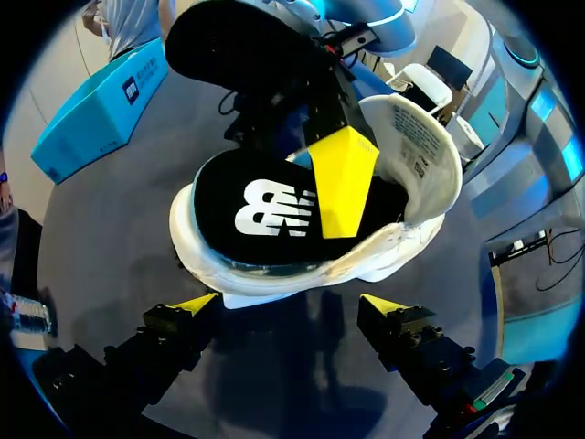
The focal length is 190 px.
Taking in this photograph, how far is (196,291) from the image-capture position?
17.3 cm

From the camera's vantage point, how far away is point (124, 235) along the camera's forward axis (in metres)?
0.183

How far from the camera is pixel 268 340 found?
163 millimetres

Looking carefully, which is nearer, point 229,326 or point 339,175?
point 339,175

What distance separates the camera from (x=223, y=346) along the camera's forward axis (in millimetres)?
155

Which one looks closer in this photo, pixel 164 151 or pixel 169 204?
pixel 169 204

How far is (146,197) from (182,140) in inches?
4.18

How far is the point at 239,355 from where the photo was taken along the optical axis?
15.3cm

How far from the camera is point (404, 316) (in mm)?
64

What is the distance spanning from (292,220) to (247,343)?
14.7cm

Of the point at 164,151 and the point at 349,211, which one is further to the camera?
the point at 164,151

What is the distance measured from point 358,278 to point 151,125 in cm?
42.6

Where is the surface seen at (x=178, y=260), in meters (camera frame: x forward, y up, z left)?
(0.183, -0.040, 0.122)

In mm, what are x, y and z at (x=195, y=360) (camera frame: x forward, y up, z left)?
(63, -62, 43)

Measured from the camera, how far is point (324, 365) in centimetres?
15.6

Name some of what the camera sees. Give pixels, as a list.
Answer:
- tongue [411,128]

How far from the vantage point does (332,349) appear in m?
0.163

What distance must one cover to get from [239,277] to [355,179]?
7.3 centimetres
